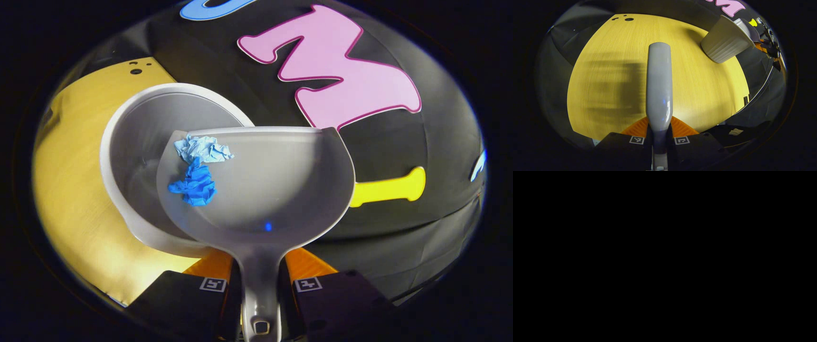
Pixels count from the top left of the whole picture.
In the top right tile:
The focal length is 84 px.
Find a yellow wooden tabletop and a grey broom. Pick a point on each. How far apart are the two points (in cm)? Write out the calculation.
Yellow wooden tabletop: at (702, 94), depth: about 23.2 cm
Grey broom: at (659, 86), depth: about 10.2 cm
Difference in the image plane: about 13.9 cm
Depth difference = 23.2 - 10.2 = 13.0 cm
Total distance = sqrt(difference in the image plane^2 + depth difference^2) = sqrt(13.9^2 + 13.0^2) = 19.0 cm
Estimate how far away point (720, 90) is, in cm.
26.6
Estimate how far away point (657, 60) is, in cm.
11.4
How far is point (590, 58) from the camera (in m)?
0.178
